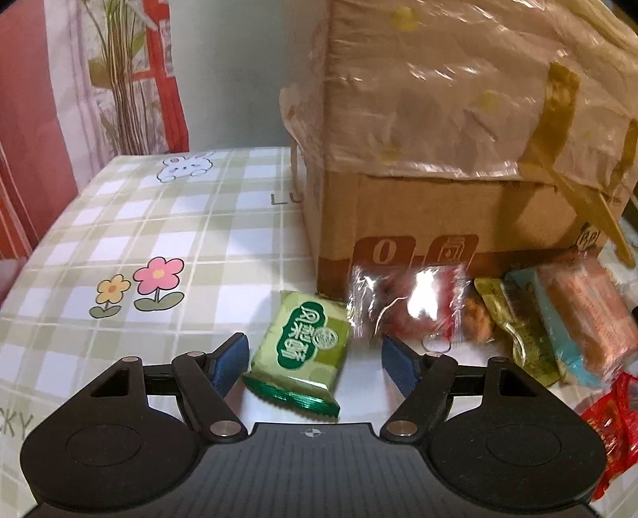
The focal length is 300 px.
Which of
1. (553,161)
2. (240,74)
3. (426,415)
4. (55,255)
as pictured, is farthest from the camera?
(240,74)

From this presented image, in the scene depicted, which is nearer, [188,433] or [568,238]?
[188,433]

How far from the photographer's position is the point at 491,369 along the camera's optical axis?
80 mm

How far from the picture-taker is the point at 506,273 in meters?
0.190

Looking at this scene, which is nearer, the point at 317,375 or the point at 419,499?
the point at 419,499

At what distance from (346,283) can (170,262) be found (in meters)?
0.131

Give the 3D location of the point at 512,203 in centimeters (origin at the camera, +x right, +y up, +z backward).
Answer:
(11.1, 3.3, -14.4)

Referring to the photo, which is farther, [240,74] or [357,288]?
[240,74]

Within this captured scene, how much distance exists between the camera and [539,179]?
0.420ft

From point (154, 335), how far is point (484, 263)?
0.216 metres

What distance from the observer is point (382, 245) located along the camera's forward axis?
0.155 m

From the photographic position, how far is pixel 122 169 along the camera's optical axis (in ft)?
1.091

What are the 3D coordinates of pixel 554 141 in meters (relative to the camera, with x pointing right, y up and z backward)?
(0.126, 0.064, -0.114)

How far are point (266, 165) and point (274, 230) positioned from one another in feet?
0.402

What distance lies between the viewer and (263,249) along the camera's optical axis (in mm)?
219

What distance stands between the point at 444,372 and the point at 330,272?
92 mm

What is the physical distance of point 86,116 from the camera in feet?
1.001

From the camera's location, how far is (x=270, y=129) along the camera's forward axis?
1.190m

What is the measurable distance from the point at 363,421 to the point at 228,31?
1.158 m

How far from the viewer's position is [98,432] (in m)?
0.046

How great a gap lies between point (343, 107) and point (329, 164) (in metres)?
0.026

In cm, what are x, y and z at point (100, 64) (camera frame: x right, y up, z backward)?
(-33.8, 30.9, -29.6)

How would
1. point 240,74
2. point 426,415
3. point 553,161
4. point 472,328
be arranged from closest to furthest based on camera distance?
point 426,415
point 553,161
point 472,328
point 240,74
